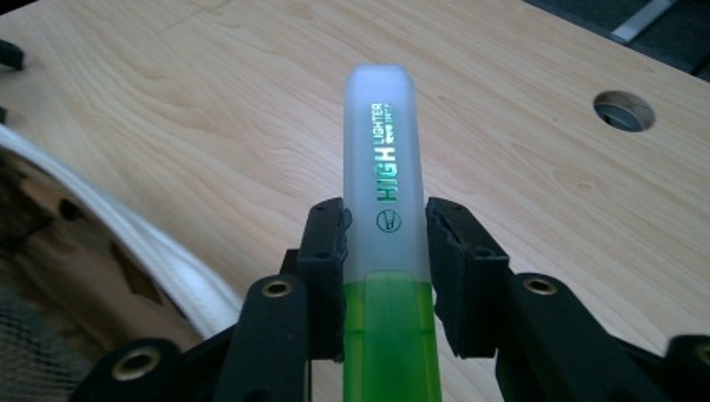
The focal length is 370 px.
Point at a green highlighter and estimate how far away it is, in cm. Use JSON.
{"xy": [391, 374], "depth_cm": 6.9}
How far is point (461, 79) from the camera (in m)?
0.335
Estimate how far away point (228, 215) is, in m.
0.264
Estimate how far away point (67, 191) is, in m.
0.158
